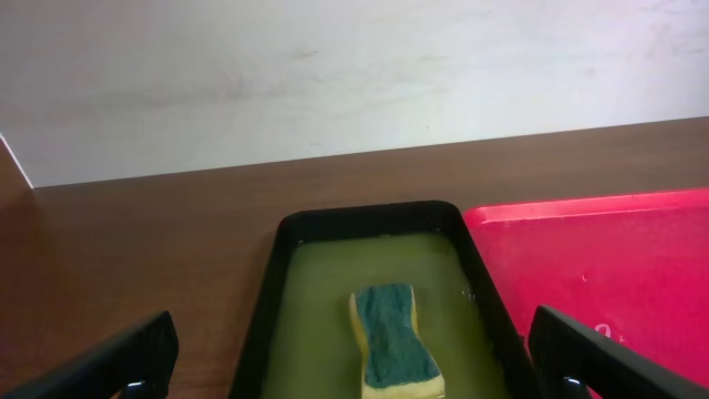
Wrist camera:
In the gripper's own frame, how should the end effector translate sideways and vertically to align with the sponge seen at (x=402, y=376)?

Right 3.0 centimeters / down 12.8 centimeters.

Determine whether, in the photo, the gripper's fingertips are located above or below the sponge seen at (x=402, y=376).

Above.

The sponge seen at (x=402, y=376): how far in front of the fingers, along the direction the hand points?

Around 8.4 centimeters.

